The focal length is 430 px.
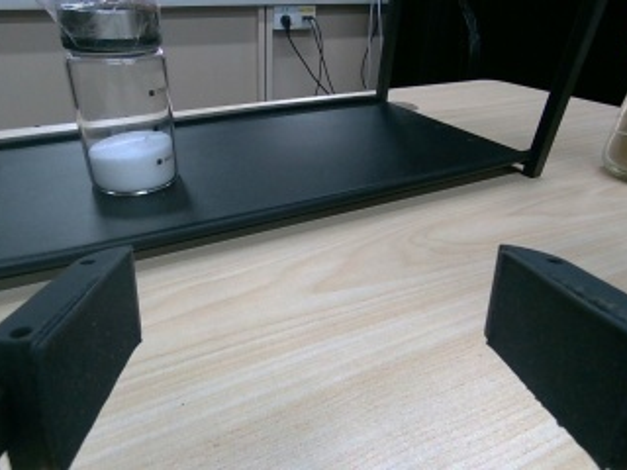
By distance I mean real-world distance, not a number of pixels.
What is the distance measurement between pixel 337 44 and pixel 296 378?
1781mm

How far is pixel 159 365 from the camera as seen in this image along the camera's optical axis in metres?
0.16

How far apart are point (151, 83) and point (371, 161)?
6.55 inches

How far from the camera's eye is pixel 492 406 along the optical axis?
0.16 metres

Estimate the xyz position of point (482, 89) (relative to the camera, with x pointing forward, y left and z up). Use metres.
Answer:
(0.632, -0.242, 0.210)

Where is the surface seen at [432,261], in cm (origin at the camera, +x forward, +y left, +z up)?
(23.5, -6.3, -1.4)

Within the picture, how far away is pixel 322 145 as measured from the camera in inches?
13.95

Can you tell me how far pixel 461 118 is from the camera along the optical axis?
492 mm

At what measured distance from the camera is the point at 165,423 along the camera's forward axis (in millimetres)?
140

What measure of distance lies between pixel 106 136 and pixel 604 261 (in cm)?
28.8

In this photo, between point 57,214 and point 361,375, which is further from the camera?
point 57,214

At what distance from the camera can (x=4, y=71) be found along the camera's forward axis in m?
1.25

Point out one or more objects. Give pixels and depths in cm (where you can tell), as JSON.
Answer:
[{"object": "black shelf rack", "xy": [255, 167], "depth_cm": 30.9}, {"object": "clear glass jar", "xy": [120, 96]}, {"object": "pale wooden table", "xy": [334, 294], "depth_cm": 20.6}]

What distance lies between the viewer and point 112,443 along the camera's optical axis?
0.434 feet

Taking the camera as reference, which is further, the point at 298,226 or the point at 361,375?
the point at 298,226

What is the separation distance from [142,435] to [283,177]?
0.20 meters

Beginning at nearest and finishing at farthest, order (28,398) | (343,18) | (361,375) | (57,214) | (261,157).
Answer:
(28,398)
(361,375)
(57,214)
(261,157)
(343,18)

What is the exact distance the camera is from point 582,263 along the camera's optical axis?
0.24 m
